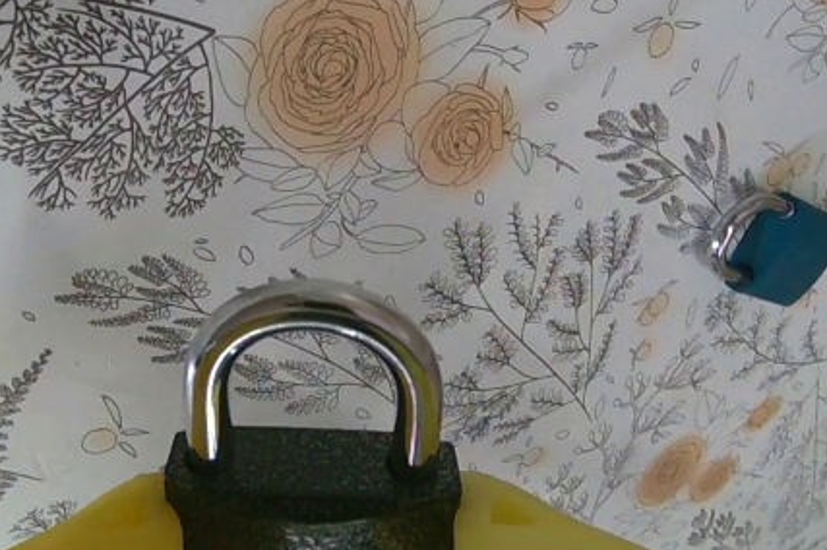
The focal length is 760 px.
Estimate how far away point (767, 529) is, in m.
0.413
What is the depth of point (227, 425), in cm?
8.6
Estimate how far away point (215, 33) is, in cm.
14.8
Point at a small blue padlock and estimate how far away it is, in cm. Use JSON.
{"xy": [789, 244], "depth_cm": 25.4}
